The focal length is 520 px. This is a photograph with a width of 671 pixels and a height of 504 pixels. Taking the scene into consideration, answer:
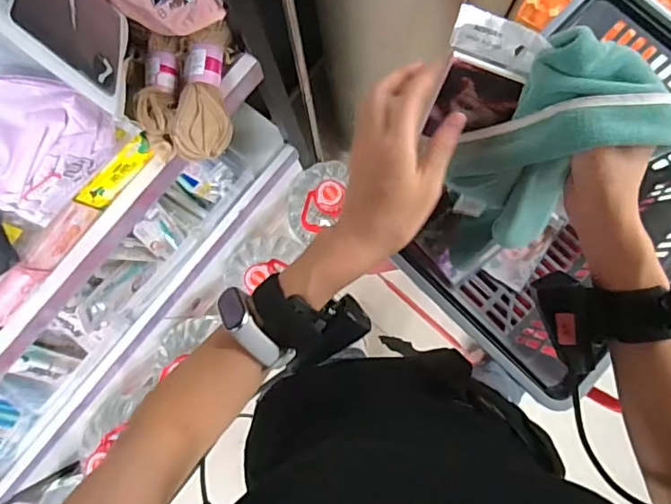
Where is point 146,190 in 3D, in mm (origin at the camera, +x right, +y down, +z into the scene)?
(-240, -80, 670)

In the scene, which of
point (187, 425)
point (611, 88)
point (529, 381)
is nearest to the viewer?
point (611, 88)

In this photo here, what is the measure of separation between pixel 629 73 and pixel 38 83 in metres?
0.467

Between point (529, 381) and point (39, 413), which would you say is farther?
point (39, 413)

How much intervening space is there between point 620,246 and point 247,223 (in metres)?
0.884

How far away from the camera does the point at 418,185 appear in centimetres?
34.9

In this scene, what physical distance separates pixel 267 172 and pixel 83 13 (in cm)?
57.2

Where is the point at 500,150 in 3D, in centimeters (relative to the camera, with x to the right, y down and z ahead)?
(12.5, -7.8, 38.6)

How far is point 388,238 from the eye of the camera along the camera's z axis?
1.165 feet

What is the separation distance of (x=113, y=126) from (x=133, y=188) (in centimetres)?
12.6

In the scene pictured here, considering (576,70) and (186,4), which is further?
(186,4)

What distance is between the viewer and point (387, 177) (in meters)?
0.346

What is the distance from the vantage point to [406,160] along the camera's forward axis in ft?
1.137

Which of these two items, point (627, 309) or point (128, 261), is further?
point (128, 261)

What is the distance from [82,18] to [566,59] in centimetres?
40.8

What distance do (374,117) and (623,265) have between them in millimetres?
196

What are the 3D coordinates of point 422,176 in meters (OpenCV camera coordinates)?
(0.061, -0.053, 0.355)

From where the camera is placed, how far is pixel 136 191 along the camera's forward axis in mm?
657

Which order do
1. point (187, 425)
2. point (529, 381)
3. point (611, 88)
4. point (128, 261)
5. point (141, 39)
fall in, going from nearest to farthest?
point (611, 88) < point (187, 425) < point (529, 381) < point (141, 39) < point (128, 261)

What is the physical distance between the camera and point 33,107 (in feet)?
1.521

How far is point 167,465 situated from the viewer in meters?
0.336

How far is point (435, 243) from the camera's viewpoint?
73.4 centimetres

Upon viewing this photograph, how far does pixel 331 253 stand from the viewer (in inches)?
14.42
